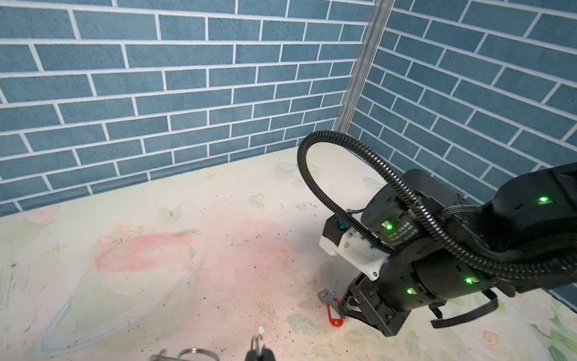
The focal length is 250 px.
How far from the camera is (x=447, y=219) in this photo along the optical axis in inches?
8.75

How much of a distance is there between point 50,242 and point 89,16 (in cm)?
35.0

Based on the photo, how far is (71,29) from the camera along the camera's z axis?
378 millimetres

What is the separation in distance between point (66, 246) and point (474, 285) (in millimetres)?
564

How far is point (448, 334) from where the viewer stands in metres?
0.42

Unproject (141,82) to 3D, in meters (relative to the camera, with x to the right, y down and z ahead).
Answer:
(-0.283, -0.173, 0.472)

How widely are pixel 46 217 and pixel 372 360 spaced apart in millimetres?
613

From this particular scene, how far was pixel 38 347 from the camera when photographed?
0.855 ft

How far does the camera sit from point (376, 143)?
2.812ft

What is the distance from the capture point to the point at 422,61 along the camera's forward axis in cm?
71.7

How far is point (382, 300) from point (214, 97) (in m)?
0.51

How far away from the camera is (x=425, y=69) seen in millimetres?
715

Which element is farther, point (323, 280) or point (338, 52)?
point (338, 52)

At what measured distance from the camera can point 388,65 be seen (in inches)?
30.93

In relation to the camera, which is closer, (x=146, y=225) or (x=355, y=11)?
(x=146, y=225)

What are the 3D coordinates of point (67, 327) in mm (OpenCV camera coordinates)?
(-305, 187, 286)

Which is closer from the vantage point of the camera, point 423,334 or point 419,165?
point 423,334
